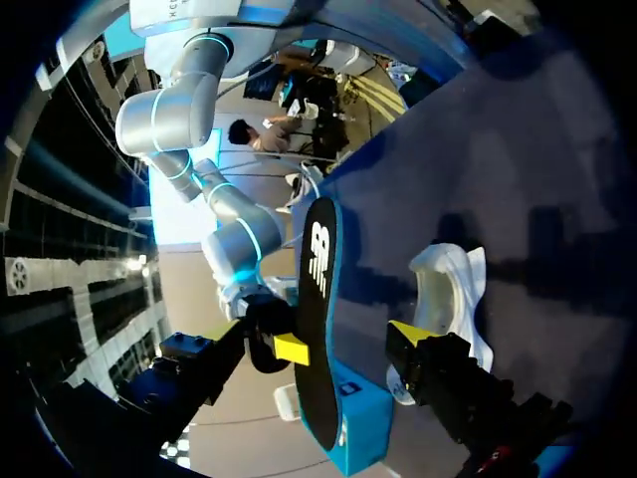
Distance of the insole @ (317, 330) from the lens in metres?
0.16 metres

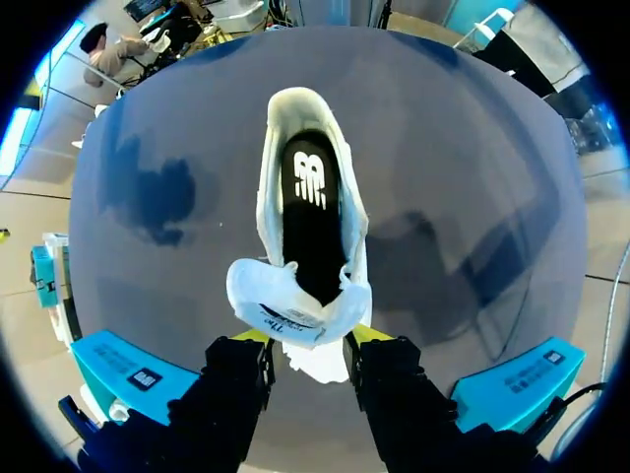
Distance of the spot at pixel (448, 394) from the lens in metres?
0.22 metres

